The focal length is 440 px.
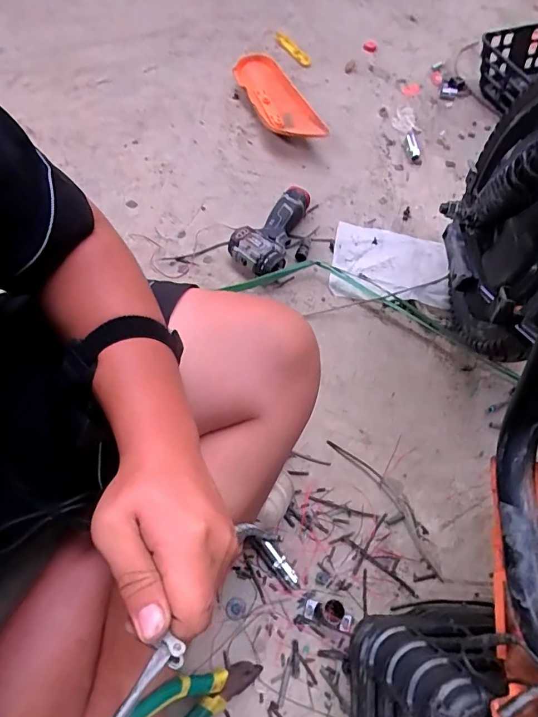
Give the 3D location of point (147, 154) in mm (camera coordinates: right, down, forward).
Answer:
(-248, -418, 900)

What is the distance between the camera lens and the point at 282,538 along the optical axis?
60.2 cm

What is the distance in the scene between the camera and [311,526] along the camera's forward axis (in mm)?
615

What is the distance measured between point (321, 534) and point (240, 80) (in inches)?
36.38

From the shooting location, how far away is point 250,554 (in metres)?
0.592

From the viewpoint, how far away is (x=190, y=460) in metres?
0.293

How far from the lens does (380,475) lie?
0.652 meters

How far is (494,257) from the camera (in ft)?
1.940

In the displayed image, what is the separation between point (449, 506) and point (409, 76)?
0.927 meters

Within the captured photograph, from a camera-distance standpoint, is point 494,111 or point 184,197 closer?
point 184,197

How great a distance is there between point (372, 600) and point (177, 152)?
0.876 m

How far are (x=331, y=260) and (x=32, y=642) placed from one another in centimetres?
68.3

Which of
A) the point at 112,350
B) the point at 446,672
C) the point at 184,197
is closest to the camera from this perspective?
the point at 112,350

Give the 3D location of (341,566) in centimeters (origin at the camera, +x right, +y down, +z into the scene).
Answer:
(9.7, 28.1, 59.4)

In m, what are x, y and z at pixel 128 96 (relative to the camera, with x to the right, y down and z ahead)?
(-0.311, -0.584, 0.978)

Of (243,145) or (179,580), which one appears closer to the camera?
(179,580)

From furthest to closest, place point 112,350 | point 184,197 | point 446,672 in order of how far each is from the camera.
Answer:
point 184,197 > point 446,672 > point 112,350

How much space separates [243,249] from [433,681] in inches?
24.57

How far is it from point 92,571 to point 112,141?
828mm

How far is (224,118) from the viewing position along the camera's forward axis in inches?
36.96

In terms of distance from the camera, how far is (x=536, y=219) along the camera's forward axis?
53.4cm

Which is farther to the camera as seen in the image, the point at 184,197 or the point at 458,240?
the point at 184,197

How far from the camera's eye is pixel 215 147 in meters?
0.916
